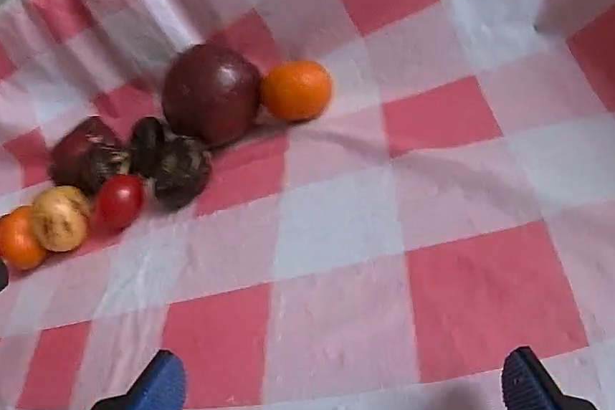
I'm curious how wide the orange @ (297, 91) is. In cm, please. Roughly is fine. Roughly 4 cm.
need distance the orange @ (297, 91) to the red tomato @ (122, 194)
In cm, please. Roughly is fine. They're about 12 cm apart.
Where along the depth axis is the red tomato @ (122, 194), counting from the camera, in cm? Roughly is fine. Depth: 24 cm.
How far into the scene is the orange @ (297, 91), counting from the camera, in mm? Its depth is about 234 mm.
